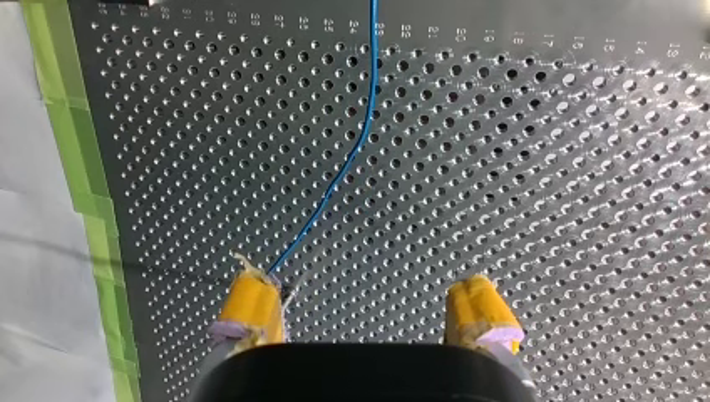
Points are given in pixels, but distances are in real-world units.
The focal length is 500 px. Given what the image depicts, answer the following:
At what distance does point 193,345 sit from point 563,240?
42.6 centimetres

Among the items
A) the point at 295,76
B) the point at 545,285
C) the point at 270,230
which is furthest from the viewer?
the point at 270,230

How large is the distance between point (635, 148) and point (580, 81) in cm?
6.5

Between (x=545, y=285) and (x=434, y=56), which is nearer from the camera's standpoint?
(x=434, y=56)

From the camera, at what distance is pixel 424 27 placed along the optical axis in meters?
0.368

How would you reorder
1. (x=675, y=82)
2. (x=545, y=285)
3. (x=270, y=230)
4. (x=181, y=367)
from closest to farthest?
(x=675, y=82)
(x=545, y=285)
(x=270, y=230)
(x=181, y=367)

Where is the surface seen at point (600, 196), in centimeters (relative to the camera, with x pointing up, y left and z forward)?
(1.4, -18.8, 39.2)

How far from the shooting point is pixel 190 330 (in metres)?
0.584

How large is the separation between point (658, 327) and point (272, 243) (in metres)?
0.354

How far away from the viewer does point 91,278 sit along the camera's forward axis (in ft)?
1.935

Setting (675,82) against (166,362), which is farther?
(166,362)

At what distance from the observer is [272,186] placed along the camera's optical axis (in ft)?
1.524

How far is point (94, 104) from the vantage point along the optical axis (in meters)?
0.473

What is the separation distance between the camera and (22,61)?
472 millimetres

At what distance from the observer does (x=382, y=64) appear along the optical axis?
1.272 ft

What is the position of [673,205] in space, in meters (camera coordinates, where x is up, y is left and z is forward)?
(0.007, -0.238, 0.381)

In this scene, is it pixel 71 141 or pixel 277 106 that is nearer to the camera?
pixel 277 106

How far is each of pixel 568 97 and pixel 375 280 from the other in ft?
0.761

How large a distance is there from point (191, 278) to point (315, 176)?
20.0 centimetres

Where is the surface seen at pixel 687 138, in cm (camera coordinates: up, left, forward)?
(5.4, -23.3, 35.7)

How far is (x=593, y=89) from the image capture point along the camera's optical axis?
0.358m

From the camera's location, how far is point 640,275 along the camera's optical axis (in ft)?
1.359

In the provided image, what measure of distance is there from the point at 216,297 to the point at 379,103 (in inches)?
11.29
